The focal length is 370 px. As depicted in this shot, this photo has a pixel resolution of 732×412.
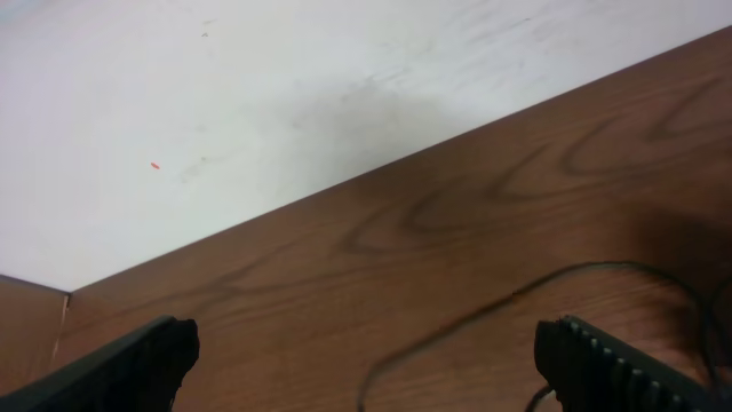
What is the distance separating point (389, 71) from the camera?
0.41 m

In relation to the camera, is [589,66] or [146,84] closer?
[146,84]

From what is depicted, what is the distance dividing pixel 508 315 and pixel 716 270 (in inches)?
7.71

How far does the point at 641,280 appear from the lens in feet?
1.21

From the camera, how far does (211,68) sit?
1.184 ft

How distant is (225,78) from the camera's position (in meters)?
0.37

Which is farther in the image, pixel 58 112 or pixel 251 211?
pixel 251 211

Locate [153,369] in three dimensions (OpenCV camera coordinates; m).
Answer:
(-0.046, 0.035, 0.078)

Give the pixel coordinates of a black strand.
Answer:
[559, 274]

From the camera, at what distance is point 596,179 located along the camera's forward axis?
1.406 feet

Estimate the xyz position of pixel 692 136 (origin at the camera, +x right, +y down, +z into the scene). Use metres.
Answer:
(0.365, -0.079, 0.414)

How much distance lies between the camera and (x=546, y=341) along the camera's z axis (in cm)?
9.3

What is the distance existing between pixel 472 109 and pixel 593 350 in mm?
447

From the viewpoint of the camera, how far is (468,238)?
1.468ft

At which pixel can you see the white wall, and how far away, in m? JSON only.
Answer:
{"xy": [285, 90], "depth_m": 0.400}

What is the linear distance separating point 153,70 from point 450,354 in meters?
0.41

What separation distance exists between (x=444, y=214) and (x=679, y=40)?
36.9 cm

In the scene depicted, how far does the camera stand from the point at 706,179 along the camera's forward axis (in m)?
0.39

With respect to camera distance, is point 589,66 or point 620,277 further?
point 589,66
